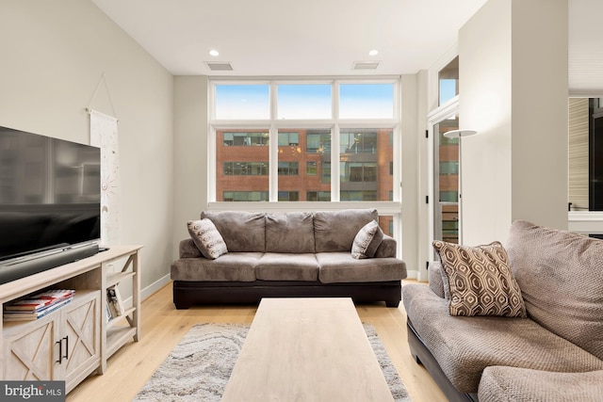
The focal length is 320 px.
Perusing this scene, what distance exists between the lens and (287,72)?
439cm

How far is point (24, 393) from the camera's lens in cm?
152

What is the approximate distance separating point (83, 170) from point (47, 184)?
0.35 metres

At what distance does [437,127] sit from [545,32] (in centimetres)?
171

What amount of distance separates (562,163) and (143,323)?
3901mm

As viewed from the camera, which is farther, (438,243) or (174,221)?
(174,221)

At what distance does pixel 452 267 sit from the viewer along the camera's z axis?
1914 mm

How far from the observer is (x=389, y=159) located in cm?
466

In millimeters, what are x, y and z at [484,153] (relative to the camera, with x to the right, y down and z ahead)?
(1671, -430, 2893)

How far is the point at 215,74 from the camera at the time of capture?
4.50 m

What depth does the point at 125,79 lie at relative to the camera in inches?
130

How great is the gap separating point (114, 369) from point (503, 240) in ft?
10.2

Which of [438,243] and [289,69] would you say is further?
[289,69]

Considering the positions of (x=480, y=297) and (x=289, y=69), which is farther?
(x=289, y=69)

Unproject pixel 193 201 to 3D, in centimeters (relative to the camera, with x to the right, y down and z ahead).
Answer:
(-155, 0, 455)

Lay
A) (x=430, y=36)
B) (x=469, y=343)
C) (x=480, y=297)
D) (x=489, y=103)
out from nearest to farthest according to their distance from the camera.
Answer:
(x=469, y=343)
(x=480, y=297)
(x=489, y=103)
(x=430, y=36)

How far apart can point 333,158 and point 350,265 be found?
72.4 inches

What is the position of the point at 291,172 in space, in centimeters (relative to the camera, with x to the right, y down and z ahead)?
(-15, -42, 468)

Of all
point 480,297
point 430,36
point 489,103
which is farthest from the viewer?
point 430,36

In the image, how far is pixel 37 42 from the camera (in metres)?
2.18

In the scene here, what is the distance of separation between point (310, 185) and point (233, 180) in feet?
3.75

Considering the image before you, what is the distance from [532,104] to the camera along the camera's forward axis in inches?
101

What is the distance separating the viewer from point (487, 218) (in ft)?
9.39
